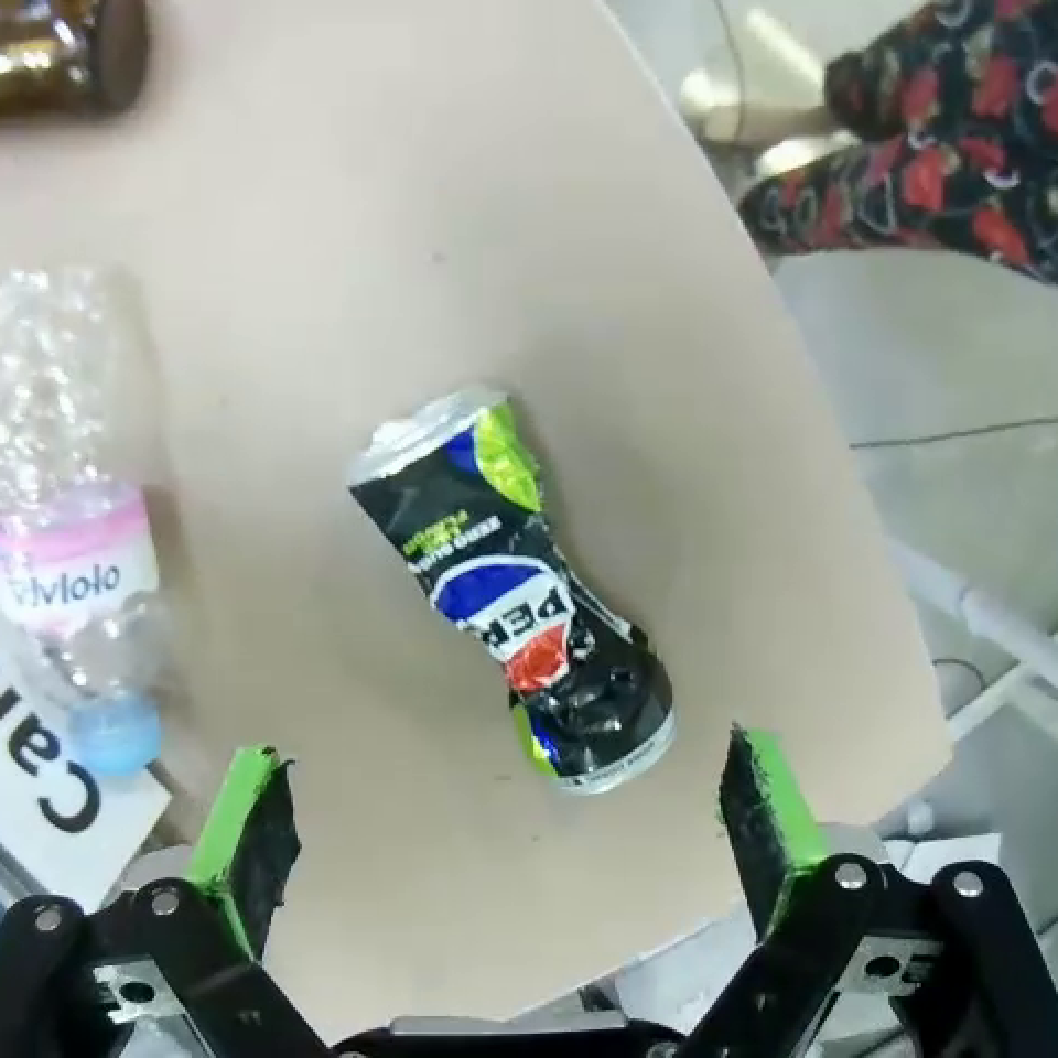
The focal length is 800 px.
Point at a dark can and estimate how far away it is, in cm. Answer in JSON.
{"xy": [446, 479], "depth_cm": 21.7}
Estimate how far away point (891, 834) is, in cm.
145.0
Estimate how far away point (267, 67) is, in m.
0.224
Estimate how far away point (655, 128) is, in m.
0.240
